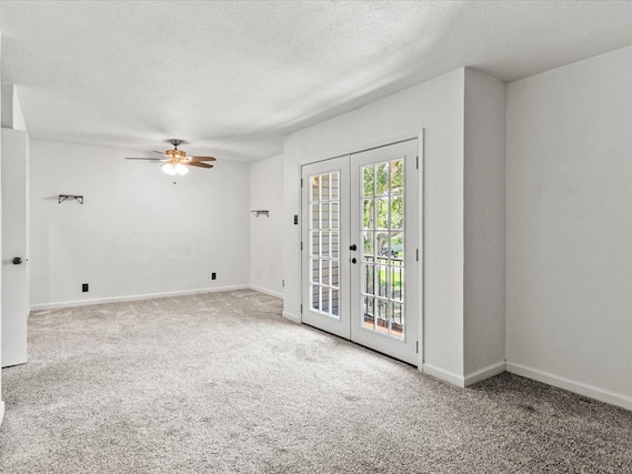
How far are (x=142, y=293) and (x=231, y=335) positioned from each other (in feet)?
9.22

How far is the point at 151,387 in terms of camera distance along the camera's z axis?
9.77 ft

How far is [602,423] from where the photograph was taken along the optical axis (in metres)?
2.54

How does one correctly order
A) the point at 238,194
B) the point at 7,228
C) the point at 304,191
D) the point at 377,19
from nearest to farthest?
the point at 377,19
the point at 7,228
the point at 304,191
the point at 238,194

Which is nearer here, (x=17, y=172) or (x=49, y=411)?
(x=49, y=411)

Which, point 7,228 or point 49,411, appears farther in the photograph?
point 7,228

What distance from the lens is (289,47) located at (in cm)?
268

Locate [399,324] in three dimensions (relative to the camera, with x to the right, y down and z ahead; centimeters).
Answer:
(77, 82, 366)

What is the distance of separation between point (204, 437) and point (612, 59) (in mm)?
3685

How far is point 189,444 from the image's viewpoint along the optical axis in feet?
7.29

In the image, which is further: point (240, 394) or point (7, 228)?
point (7, 228)

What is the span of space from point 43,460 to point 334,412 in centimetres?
169

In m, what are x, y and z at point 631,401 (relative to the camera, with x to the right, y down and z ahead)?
(2.14, 1.12, 2.73)

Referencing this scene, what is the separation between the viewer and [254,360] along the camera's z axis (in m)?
3.62

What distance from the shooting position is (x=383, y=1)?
7.04 feet

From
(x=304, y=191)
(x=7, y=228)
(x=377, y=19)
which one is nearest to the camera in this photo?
(x=377, y=19)

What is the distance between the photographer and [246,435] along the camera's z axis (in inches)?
91.6

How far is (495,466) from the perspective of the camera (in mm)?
2058

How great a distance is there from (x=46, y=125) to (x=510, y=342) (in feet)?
18.6

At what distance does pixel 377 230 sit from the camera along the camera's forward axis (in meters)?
3.86

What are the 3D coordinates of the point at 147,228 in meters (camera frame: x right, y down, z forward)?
(-2.84, -0.15, 6.46)

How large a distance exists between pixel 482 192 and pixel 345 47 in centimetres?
158

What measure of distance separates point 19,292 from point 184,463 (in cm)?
250
